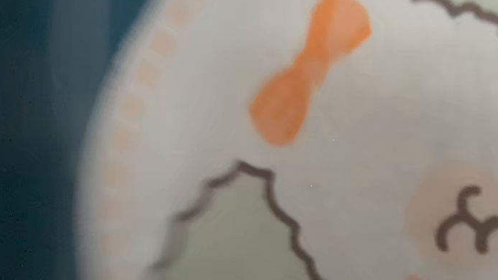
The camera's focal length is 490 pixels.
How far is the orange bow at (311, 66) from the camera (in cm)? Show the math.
Actual span ≈ 3.3 cm
Edges: (264, 138), (356, 0)
Span in pixels = √((356 - 264)² + (138 - 0)²) = 166 px
Depth = focal length × actual span / span in pixels = 490 × 3.3 / 166 = 9.7 cm
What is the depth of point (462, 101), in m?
0.094
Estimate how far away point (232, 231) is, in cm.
10.0
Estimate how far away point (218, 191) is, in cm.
10.1
